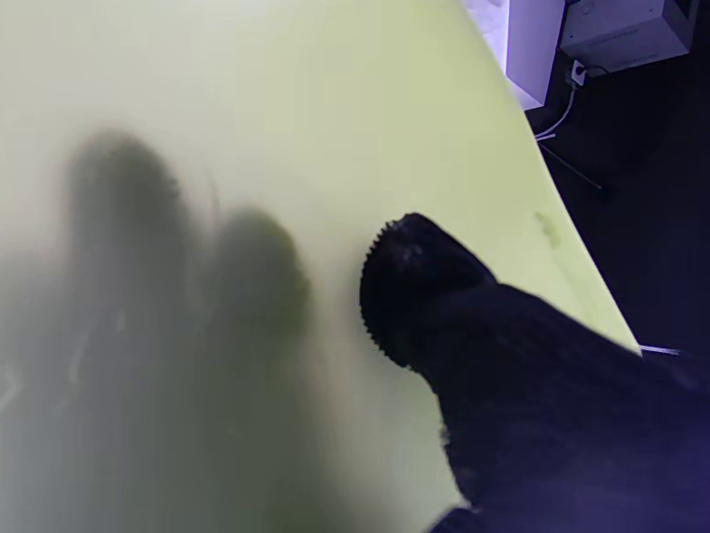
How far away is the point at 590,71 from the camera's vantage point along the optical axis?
243.9cm

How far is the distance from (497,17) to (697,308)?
59.65 inches

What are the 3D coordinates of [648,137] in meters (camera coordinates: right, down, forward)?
(1.211, -0.536, 2.289)

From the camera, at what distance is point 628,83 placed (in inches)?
93.59

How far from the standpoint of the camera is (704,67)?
2.226 metres

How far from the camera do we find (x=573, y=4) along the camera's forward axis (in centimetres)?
230.9

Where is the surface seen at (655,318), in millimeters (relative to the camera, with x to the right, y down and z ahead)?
(1164, 208, 2120)

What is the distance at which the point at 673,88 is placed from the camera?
2.274 meters

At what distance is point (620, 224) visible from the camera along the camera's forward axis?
7.518 ft

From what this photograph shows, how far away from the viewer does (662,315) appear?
2108mm

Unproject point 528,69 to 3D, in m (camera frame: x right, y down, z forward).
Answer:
(0.700, -0.809, 2.201)

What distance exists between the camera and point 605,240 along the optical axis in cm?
231.5

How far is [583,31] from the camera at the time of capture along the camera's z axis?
7.405 ft
